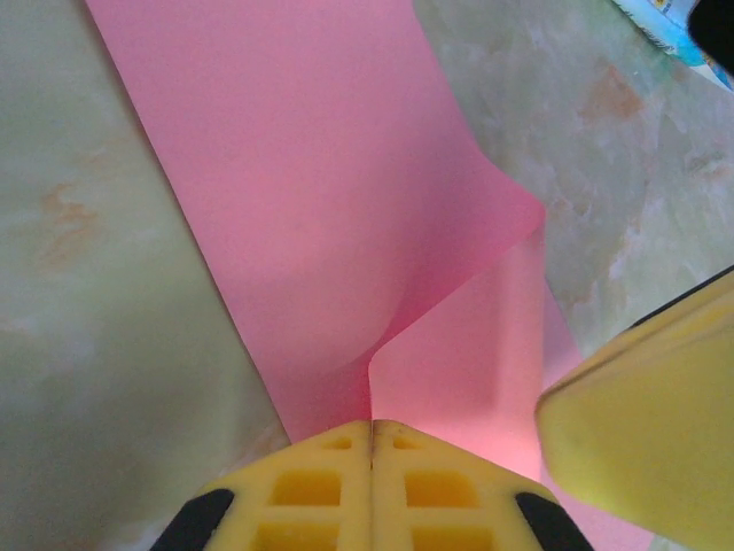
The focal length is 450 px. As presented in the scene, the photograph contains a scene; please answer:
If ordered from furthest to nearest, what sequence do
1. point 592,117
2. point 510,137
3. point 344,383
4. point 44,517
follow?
point 592,117 → point 510,137 → point 344,383 → point 44,517

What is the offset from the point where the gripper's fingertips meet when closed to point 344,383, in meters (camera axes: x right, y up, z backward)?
(-0.006, 0.005, -0.006)

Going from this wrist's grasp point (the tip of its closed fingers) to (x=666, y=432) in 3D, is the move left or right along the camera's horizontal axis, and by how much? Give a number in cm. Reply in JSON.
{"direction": "right", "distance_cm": 4.0}

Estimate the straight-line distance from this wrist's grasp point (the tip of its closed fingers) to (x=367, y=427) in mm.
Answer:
10

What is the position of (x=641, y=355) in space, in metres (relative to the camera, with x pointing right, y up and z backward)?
(0.041, -0.012, -0.067)

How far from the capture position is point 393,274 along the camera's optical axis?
117mm

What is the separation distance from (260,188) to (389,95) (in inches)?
2.14

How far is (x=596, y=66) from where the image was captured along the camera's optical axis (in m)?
0.213

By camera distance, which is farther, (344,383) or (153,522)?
(344,383)

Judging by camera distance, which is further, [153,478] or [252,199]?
[252,199]

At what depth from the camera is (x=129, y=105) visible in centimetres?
9.3

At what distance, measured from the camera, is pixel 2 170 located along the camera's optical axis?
78 mm

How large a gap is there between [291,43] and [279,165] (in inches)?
1.47

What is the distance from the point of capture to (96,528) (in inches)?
2.85

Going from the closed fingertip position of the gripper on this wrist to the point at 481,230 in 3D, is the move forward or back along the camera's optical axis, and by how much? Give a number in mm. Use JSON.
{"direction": "forward", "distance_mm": 44}

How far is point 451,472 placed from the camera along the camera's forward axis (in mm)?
70

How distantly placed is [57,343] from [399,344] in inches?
2.78

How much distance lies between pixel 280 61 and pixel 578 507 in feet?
0.492

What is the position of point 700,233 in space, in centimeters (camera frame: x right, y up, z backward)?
(16.8, 2.1, -22.6)

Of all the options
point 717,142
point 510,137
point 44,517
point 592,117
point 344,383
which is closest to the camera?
point 44,517

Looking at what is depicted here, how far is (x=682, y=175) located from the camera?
0.766ft

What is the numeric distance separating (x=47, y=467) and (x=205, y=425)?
0.97 inches

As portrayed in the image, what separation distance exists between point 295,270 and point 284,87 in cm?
4.8

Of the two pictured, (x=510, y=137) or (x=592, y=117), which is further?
(x=592, y=117)

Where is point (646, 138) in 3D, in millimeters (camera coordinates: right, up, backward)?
(138, 68, -221)

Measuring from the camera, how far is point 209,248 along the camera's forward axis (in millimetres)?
94

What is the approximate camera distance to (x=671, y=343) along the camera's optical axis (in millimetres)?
63
